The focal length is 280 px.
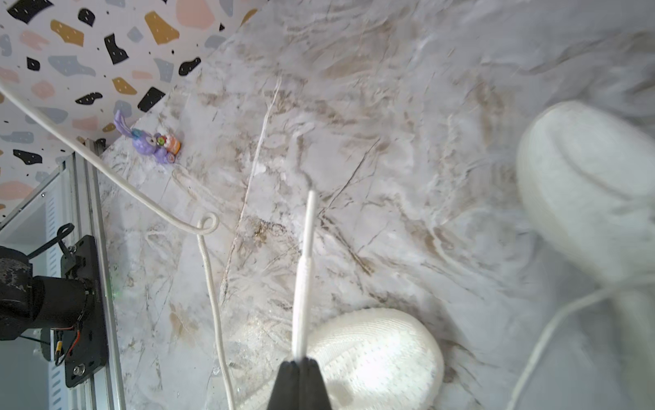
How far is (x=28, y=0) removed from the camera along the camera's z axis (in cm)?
35.6

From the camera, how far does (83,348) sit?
0.334 meters

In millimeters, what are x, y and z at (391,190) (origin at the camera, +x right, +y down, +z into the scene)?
(64, -13, 292)

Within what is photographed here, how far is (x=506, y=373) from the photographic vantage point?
21.8 cm

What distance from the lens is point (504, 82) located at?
0.294m

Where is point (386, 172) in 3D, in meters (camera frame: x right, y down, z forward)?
(0.060, -0.031, 0.299)

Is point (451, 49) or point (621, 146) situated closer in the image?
point (621, 146)

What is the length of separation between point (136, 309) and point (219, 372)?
0.520 ft

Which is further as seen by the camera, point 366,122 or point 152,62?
point 152,62

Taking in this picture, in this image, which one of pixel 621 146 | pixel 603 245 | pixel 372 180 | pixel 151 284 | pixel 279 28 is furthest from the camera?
pixel 279 28

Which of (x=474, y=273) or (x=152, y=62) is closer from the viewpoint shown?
(x=474, y=273)

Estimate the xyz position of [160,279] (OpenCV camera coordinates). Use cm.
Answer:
(-22.4, 9.3, 34.5)

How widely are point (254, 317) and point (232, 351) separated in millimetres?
42

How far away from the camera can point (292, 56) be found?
0.400 meters

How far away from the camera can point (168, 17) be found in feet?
1.490

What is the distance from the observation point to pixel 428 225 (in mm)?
270

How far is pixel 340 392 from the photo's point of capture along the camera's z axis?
21.1 cm

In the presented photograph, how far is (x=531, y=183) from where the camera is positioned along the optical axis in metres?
0.239

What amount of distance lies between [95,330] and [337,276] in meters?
0.342

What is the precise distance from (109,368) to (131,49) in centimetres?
47.2

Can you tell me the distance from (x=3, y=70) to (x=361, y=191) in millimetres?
573

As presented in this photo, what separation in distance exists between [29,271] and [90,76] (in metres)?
0.323

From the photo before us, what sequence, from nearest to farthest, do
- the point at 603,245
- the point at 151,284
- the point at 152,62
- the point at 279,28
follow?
the point at 603,245, the point at 151,284, the point at 279,28, the point at 152,62
